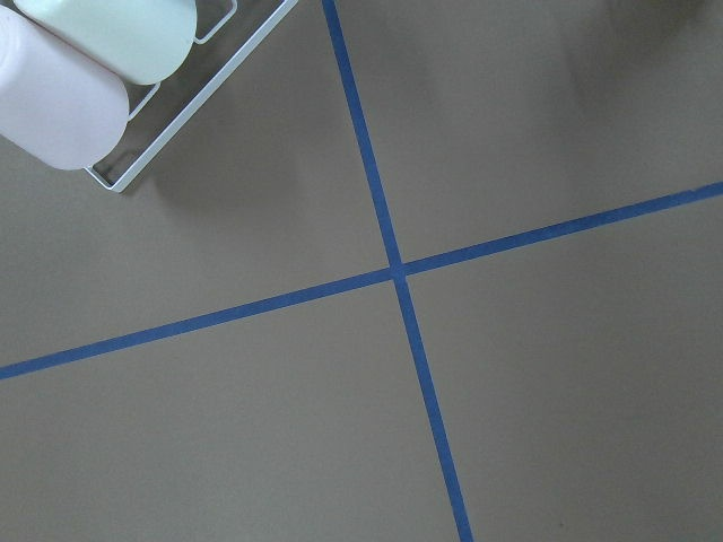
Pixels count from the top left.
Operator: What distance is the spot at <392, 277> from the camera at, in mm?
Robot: approx. 415 mm
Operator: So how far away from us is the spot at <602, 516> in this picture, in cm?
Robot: approx. 40.0 cm
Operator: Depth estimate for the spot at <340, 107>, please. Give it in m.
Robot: approx. 0.421 m
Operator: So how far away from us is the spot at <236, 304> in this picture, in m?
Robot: approx. 0.423 m
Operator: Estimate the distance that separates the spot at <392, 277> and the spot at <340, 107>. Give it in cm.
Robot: approx. 14.2 cm
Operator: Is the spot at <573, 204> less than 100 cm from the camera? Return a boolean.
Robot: true
